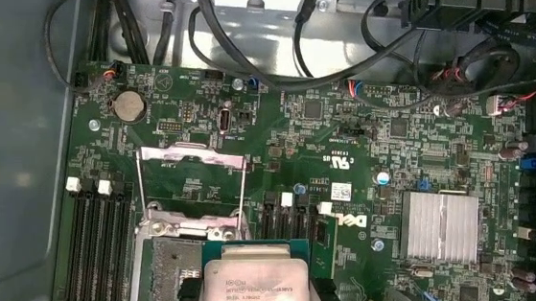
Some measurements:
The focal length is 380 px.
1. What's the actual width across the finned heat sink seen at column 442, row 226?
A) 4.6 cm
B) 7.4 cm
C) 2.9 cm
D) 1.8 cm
A) 4.6 cm
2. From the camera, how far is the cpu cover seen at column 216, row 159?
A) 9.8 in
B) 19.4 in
A) 9.8 in
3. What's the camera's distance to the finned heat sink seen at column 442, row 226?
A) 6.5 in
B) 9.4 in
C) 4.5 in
B) 9.4 in
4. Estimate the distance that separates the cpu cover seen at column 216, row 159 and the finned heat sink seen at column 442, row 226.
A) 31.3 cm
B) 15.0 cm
B) 15.0 cm
